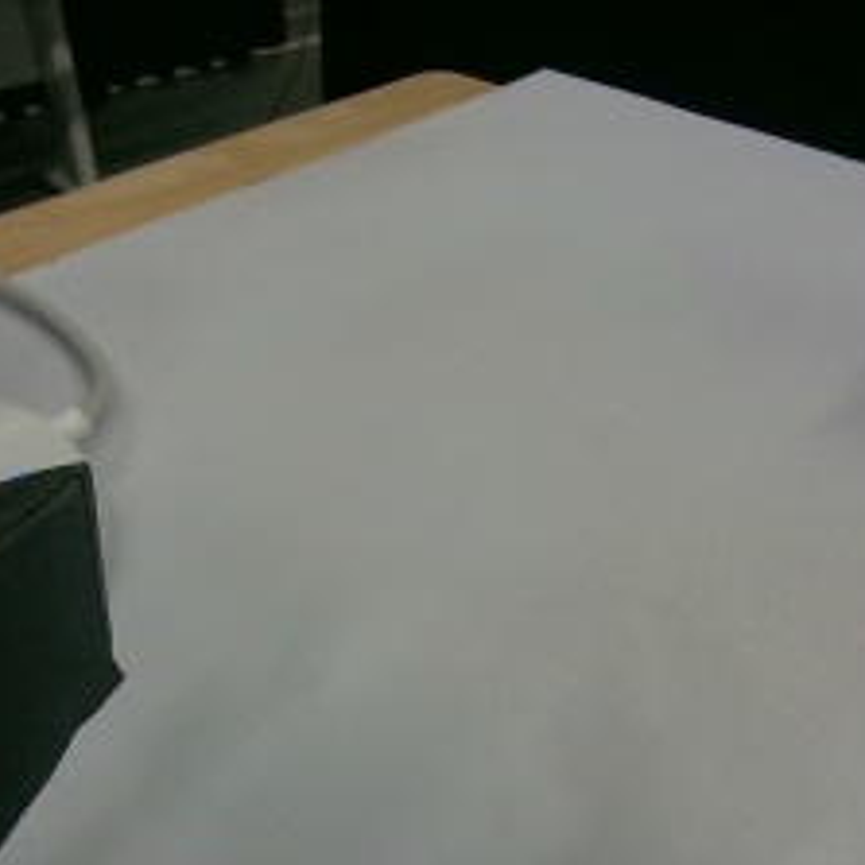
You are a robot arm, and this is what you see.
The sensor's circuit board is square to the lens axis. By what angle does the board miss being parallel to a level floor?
50°
